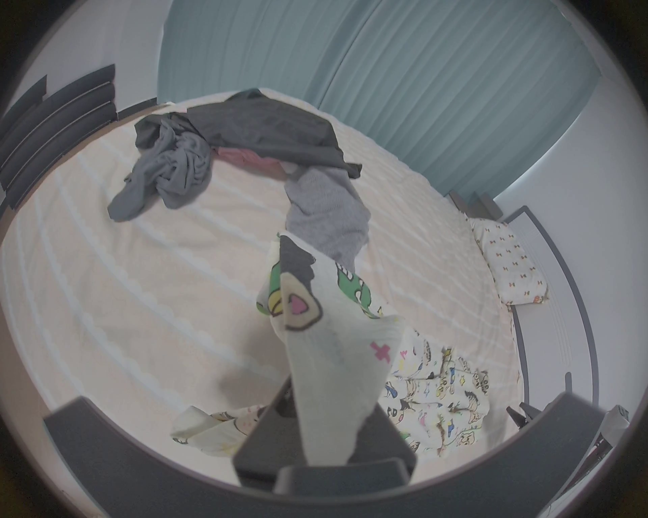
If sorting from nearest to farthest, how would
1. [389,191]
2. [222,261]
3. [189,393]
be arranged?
[189,393], [222,261], [389,191]

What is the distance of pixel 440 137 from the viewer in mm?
986

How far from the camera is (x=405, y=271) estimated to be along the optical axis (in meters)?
0.38

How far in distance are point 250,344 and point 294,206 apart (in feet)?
0.75

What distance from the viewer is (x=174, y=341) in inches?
5.87

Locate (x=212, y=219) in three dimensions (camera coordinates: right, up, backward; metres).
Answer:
(-0.174, 0.063, -0.245)

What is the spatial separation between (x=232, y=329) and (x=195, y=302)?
5.6 centimetres

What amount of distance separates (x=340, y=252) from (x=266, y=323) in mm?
133

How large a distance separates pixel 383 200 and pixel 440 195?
810mm

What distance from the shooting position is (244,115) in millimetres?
258

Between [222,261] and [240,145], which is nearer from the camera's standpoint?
[222,261]

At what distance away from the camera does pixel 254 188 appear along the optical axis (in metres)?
0.32

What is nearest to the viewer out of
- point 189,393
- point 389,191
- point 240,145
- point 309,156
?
point 189,393

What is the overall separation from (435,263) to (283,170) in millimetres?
489

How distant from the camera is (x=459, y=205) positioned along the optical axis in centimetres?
122.9

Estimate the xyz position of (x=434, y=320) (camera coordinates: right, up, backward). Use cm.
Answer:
(25.2, -13.8, -34.0)

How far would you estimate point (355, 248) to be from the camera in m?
0.25

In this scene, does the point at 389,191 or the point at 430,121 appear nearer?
the point at 389,191

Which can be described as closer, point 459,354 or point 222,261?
point 222,261

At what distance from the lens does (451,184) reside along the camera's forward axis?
49.73 inches

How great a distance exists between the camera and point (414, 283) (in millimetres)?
375

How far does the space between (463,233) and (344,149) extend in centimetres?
78.6

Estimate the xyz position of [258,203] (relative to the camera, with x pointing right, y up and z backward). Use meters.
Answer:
(-0.117, 0.102, -0.301)
